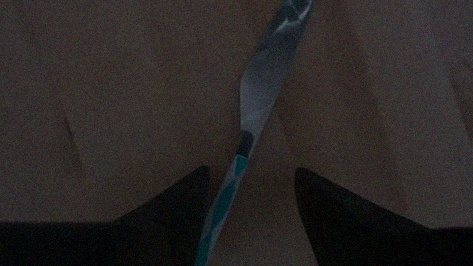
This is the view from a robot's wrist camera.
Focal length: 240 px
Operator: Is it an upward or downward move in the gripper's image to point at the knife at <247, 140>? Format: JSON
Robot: {"result": "up"}
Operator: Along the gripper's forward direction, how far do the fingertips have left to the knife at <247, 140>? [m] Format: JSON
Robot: {"result_m": 0.005}
